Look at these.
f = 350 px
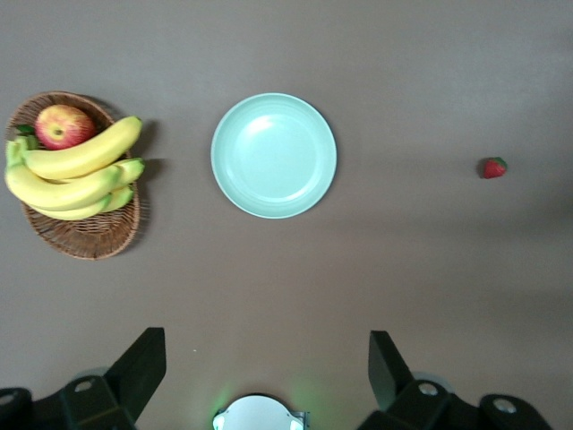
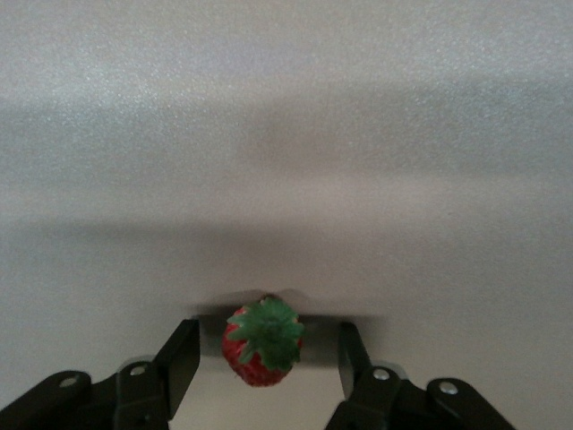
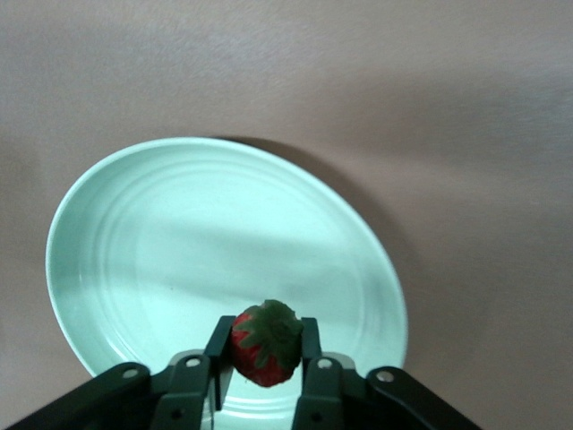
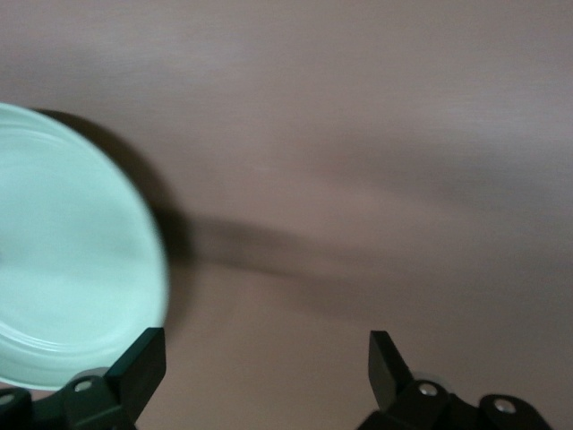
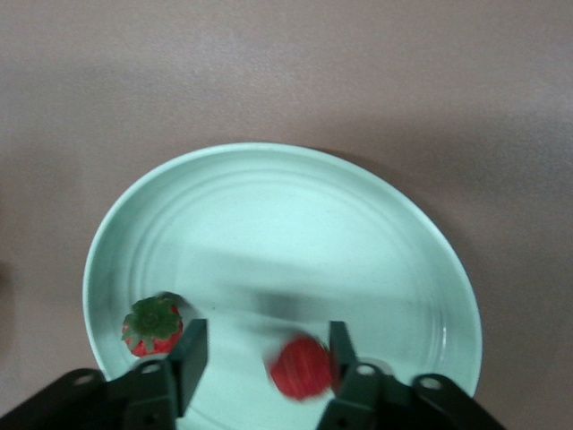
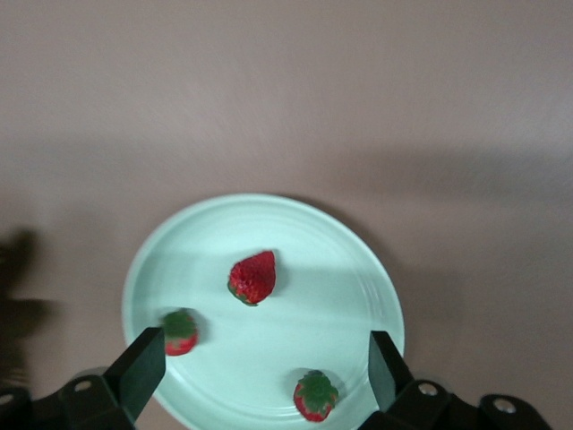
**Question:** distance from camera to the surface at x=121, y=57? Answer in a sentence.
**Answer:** Its depth is about 0.241 meters.

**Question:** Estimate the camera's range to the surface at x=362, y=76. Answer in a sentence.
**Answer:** The surface at x=362, y=76 sits about 0.222 meters away.

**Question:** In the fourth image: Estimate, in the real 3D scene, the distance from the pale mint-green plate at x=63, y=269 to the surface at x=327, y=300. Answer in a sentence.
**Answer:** My estimate is 0.186 meters.

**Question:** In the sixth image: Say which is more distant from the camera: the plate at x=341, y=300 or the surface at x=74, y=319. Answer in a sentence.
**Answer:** My answer is the surface at x=74, y=319.

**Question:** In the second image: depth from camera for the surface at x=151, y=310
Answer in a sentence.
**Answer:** The surface at x=151, y=310 sits about 0.151 meters away.

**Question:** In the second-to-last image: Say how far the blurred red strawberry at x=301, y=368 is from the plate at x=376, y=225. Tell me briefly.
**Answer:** Around 0.082 meters, point to point.

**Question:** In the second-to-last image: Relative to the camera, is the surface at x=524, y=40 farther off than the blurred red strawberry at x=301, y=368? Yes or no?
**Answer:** no

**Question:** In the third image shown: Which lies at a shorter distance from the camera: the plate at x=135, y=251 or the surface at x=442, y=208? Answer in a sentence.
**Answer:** That's the surface at x=442, y=208.

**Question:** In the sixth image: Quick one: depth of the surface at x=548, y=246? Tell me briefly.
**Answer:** 0.228 meters from the camera.

